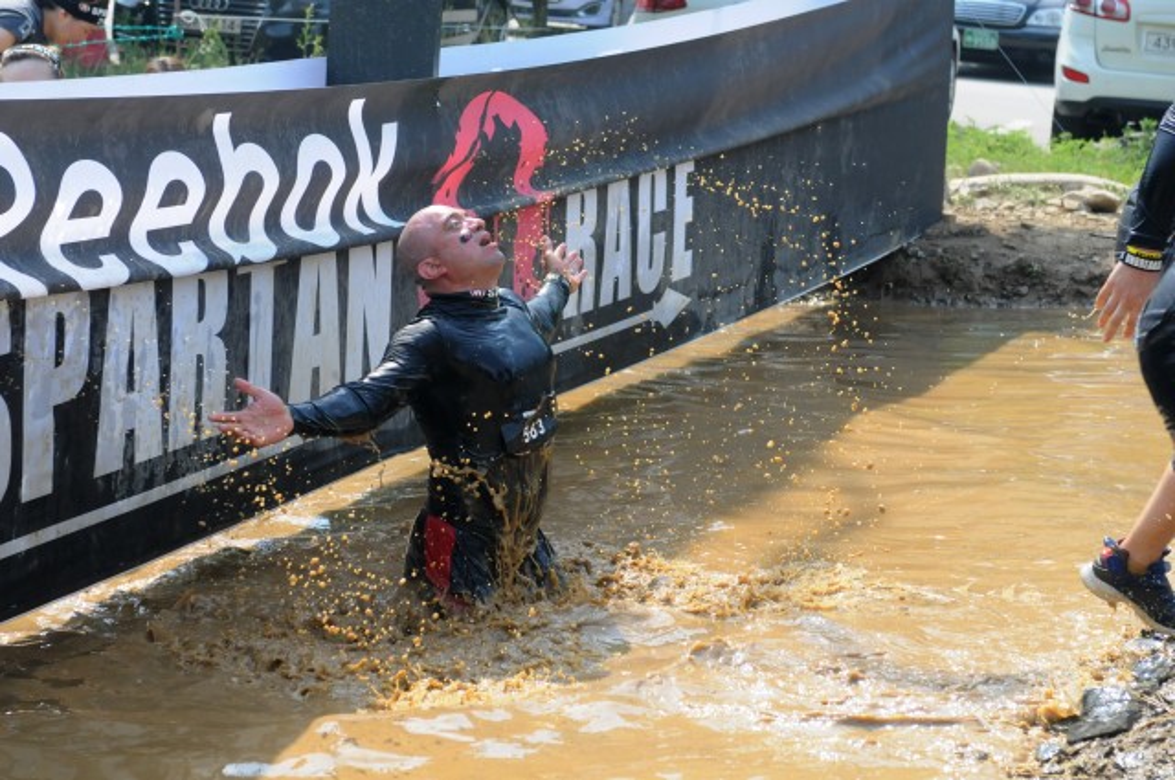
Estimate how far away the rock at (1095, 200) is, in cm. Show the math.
Opposite edges: (1063, 194), (1121, 205)
Physical size ≈ 35.2 cm
Size in pixels = √((1121 - 1063)² + (205 - 194)²) = 59 px
Focal length ≈ 3810 px
Distance = focal length · physical size / size in pixels = 3810 · 35.2 / 59 = 2273.1 cm
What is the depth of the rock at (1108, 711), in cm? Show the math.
Opposite edges: (1065, 729), (1142, 714)
Physical size ≈ 18.5 cm
Size in pixels = √((1142 - 1065)² + (729 - 714)²) = 78 px
Distance = focal length · physical size / size in pixels = 3810 · 18.5 / 78 = 903.7 cm
